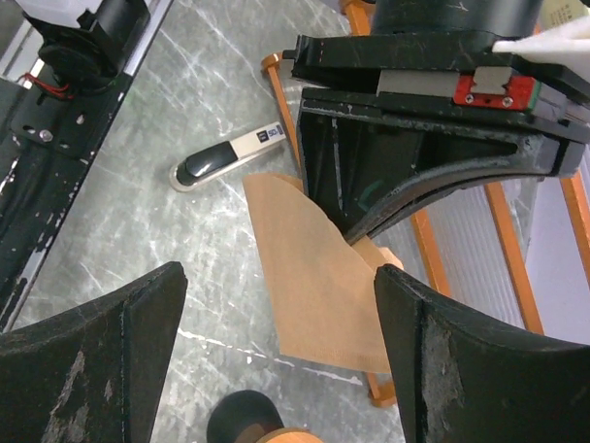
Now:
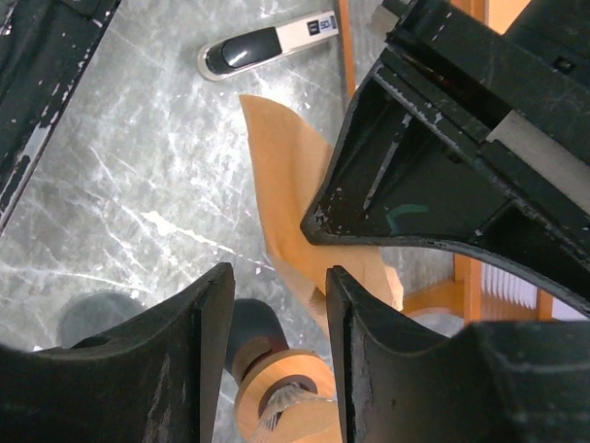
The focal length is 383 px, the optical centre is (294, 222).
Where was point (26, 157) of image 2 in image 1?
[24, 279]
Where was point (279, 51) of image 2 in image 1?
[236, 158]
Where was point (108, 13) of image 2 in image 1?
[92, 152]
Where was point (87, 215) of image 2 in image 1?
hidden
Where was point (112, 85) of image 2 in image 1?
[97, 207]
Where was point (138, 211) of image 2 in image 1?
hidden
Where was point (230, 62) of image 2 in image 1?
[196, 174]
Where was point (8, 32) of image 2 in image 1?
[12, 179]
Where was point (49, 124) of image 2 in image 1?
[44, 248]
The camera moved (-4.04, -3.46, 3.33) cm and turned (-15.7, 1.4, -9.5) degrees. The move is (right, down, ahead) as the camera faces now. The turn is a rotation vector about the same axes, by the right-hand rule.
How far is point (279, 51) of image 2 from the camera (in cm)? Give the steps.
Same point in image 1: (236, 158)
Lens distortion: small
Corrected for the turn = (236, 158) rotated by (15.7, -1.4, 9.5) degrees = (242, 31)
Shift in x = 242 - 279 = -37 px
Pixels from centre = 242 - 294 = -52 px
Depth = (focal length · move right - pixels from centre · move ahead) / shift = (383 · (-4.04) - (-52) · 3.33) / (-37) = (-1547.32 - (-173.16)) / (-37) = -1374.16 / (-37) = 37.1 cm
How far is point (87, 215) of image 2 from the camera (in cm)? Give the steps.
Same point in image 1: hidden, so can't triangulate
Depth ≈ 37.5 cm
